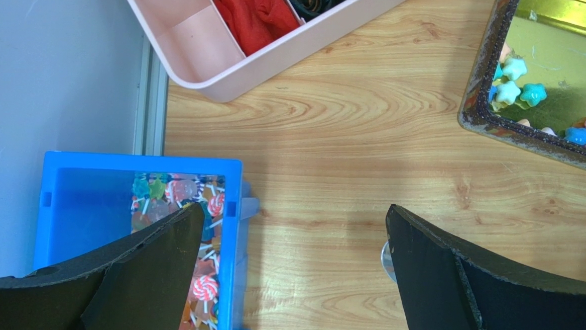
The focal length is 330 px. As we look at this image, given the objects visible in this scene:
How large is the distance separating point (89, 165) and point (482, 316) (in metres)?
0.26

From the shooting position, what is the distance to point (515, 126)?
0.30 meters

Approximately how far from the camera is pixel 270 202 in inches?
13.71

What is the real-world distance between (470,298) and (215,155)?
310 millimetres

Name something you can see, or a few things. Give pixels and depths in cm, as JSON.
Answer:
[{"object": "pink divided tray", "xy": [197, 33], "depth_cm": 36.9}, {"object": "gold tin", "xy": [574, 71], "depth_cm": 34.4}]

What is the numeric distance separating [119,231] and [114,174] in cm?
5.9

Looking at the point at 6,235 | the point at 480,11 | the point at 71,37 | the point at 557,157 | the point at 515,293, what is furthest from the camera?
the point at 480,11

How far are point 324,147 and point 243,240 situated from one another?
128 millimetres

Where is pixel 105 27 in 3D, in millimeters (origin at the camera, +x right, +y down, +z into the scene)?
(-195, -142, 341)

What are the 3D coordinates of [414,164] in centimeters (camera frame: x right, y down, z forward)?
(12.9, 0.0, 34.4)

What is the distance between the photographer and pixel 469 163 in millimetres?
341

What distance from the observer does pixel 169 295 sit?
11.0cm

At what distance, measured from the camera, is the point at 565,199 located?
0.33 metres

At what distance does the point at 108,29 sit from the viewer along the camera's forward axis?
1.130 ft

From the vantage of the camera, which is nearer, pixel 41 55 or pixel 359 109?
pixel 41 55

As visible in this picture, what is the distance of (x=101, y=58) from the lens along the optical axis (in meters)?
0.34

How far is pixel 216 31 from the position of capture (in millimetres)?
368

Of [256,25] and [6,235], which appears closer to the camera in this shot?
[6,235]
